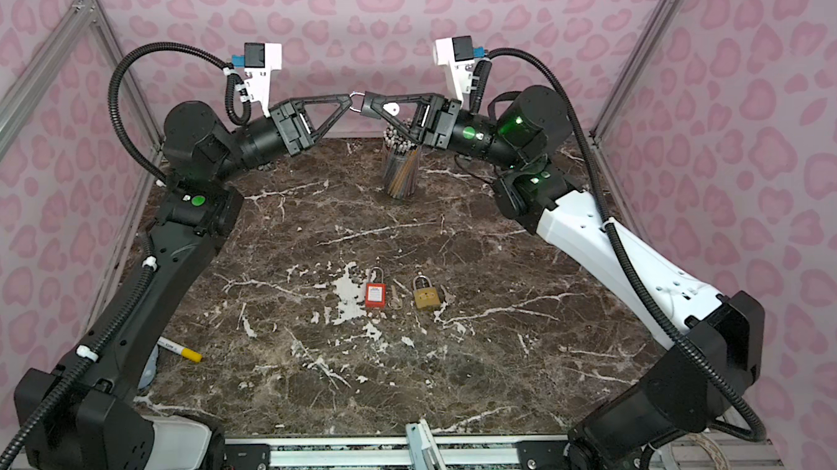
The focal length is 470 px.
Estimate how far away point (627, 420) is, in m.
0.567
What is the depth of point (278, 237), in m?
1.034
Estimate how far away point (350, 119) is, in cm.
60.8
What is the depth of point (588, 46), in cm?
107.0
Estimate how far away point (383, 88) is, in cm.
115.9
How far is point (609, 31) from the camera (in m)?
1.040
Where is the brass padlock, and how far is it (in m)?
(426, 296), 0.929 m
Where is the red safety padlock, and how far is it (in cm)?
(376, 295), 92.5 cm
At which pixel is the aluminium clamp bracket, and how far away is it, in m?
(429, 469), 0.727 m
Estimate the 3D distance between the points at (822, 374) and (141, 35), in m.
1.362
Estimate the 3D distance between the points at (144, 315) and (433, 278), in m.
0.634
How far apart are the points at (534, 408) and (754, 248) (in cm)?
47.5
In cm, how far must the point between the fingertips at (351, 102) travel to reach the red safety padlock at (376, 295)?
46.6
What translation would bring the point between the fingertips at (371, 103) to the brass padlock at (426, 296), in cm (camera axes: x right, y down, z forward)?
12.3, 33.5, 33.0
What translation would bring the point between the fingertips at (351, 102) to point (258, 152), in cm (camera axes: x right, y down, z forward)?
-11.4, 6.6, -3.5
